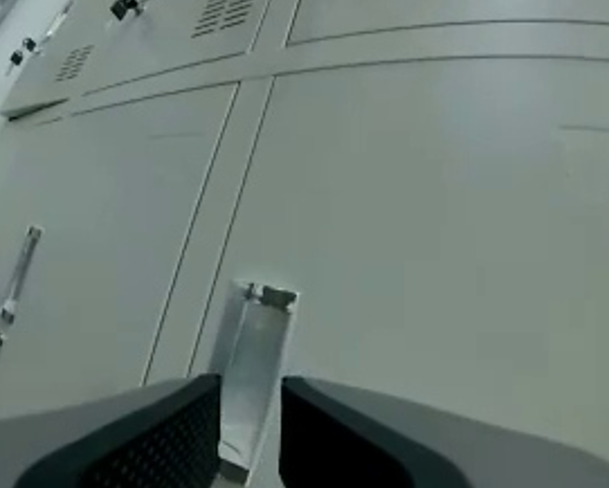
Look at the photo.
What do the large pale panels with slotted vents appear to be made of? They appear to be made of painted metal.
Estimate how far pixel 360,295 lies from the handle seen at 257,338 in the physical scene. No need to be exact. 6 centimeters
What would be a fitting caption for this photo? Gripper reaching toward a locker door
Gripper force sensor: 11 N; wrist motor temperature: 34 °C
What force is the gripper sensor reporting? 11 N
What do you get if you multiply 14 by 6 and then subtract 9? You get 75, since 14 times 6 is 84 and 84 minus 9 is 75.
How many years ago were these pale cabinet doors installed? The photo can't tell me how long ago the doors were installed.
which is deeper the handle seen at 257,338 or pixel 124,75 Pixel 124,75 lies farther out.
